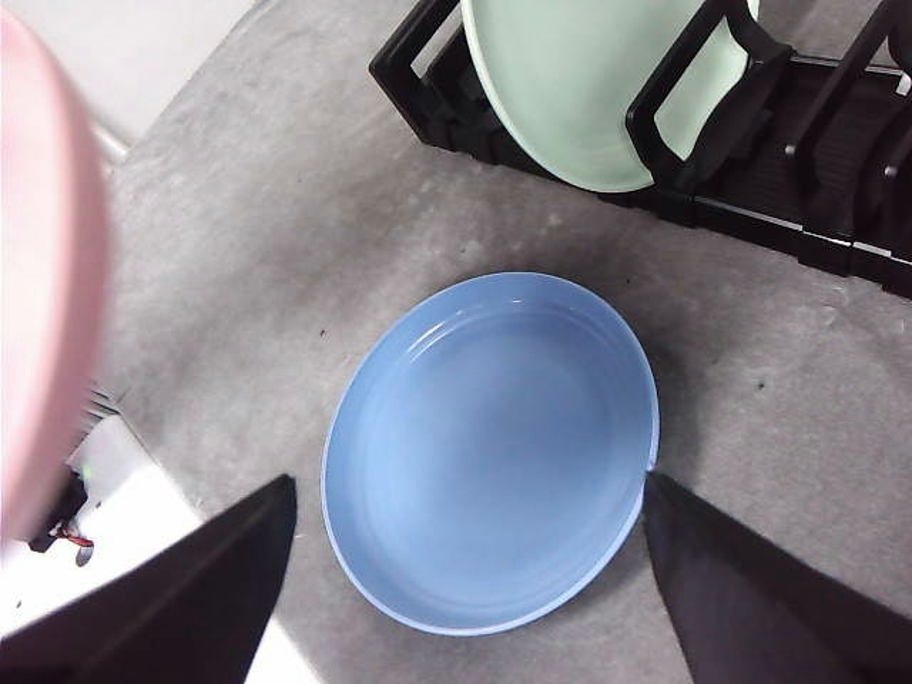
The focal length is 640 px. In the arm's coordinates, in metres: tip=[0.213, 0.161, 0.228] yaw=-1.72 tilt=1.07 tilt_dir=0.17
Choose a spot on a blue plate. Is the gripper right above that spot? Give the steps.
Blue plate: at (492, 449)
Going straight down, the gripper lands at: (706, 657)
Offset right in the image ≈ -0.091 m
Offset up in the image ≈ 0.108 m
Image right, in the arm's axes = (cos(yaw), sin(yaw)) = (cos(-1.72), sin(-1.72)) = (-0.149, -0.989)
Image up, in the arm's axes = (-sin(yaw), cos(yaw)) = (0.989, -0.149)
Move = offset right × image right + offset up × image up = -0.091 × (-0.149, -0.989) + 0.108 × (0.989, -0.149) = (0.120, 0.074) m
Target = tip + move = (0.213, 0.161) + (0.120, 0.074) = (0.333, 0.235) m
Distance to move = √(0.120² + 0.074²) = 0.141 m
Lined up (within 0.02 m)? 0.141 ≥ 0.02, so no
